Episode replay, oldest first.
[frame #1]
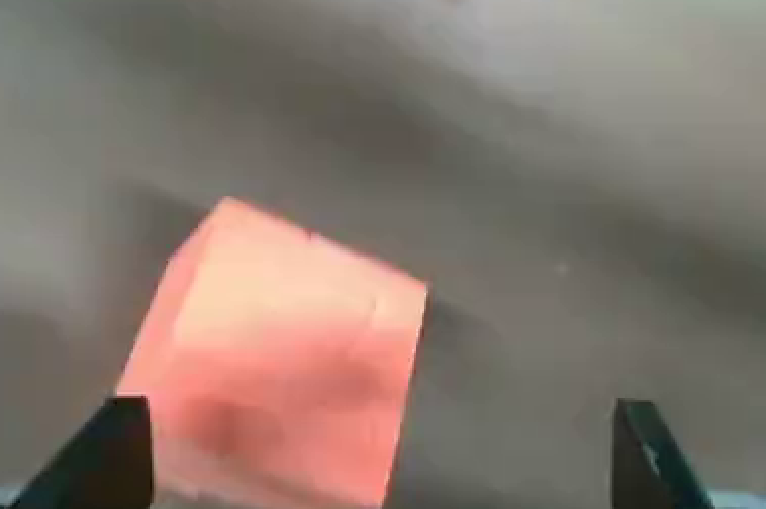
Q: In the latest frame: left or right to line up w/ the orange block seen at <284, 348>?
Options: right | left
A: left
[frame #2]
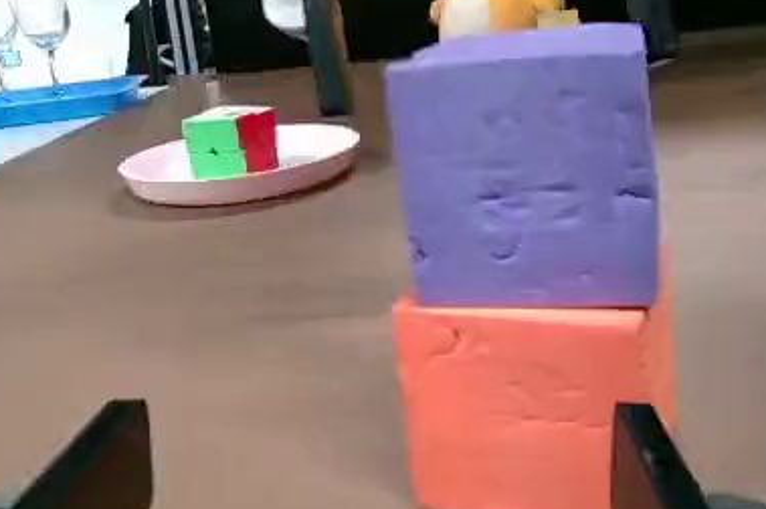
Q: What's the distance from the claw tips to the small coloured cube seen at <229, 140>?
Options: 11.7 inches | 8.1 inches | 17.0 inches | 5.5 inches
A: 17.0 inches
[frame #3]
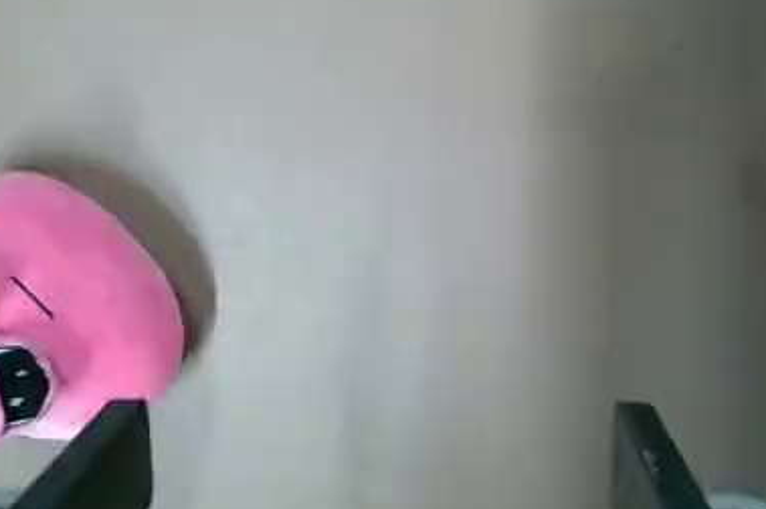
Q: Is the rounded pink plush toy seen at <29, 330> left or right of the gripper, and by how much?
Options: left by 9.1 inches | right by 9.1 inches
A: left by 9.1 inches
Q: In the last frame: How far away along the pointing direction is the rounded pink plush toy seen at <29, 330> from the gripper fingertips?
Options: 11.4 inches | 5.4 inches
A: 11.4 inches
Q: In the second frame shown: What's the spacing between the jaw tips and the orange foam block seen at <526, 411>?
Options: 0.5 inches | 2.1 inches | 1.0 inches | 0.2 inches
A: 2.1 inches
